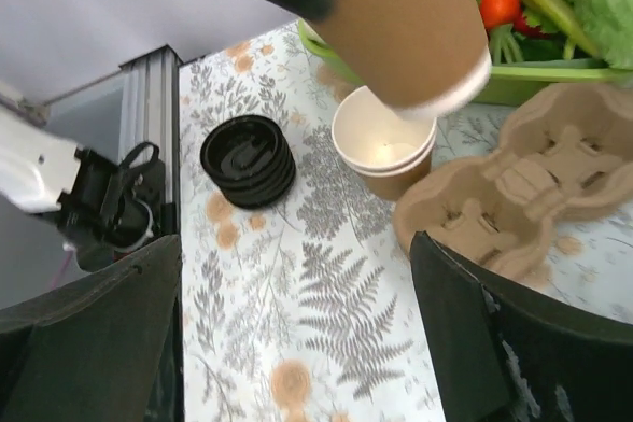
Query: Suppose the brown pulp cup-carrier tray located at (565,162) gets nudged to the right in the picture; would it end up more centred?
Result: no
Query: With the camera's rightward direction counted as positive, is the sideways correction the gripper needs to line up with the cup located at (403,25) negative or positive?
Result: positive
